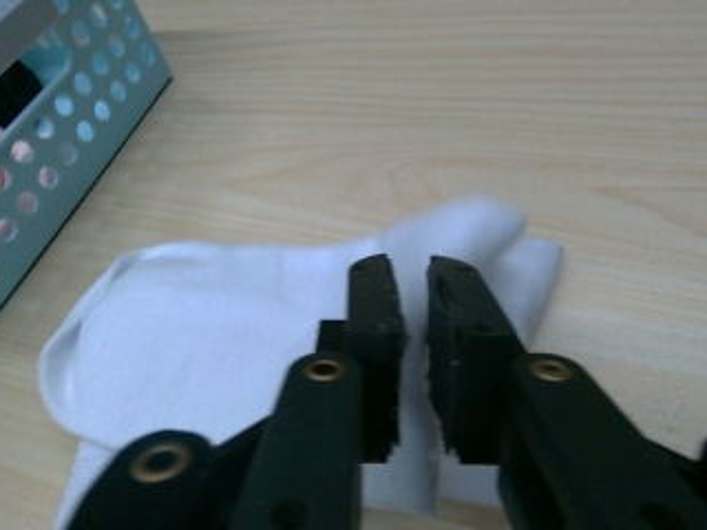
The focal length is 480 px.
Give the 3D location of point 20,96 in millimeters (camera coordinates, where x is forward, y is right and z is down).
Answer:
(275, -189, -96)

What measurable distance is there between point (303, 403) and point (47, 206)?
208 mm

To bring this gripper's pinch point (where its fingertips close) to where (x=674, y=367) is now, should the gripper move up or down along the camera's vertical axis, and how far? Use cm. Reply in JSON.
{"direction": "down", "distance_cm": 2.2}

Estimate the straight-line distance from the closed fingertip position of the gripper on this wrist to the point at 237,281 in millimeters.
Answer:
90

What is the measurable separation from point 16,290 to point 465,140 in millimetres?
208

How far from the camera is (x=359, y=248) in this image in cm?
18.2

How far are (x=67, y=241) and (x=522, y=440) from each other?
22.5 cm

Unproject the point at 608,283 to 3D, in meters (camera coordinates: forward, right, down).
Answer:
(0.160, 0.087, 0.006)

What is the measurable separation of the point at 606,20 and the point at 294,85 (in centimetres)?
16.0

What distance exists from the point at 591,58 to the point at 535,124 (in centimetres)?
5.1

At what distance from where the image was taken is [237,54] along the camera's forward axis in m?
0.284

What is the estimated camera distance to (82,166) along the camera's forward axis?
0.233 metres

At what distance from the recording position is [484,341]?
7.4 centimetres

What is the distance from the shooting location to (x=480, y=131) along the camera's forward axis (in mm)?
211

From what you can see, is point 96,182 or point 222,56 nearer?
point 96,182

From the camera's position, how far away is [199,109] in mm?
261

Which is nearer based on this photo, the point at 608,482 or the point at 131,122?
the point at 608,482

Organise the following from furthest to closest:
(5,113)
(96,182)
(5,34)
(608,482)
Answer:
(5,113) → (96,182) → (5,34) → (608,482)

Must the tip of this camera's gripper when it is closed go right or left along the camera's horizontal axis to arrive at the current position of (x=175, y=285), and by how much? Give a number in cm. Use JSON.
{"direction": "left", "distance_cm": 7.9}

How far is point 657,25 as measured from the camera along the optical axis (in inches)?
8.86

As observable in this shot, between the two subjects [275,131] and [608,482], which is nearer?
[608,482]

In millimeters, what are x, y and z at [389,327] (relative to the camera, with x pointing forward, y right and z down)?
(77, 6, 10)

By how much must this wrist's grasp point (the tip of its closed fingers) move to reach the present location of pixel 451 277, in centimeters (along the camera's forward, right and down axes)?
(-1.8, 0.8, -0.6)

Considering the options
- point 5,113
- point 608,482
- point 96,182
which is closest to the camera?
point 608,482

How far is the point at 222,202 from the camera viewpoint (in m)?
0.219

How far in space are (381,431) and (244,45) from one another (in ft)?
0.890

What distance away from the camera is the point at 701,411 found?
13.3cm
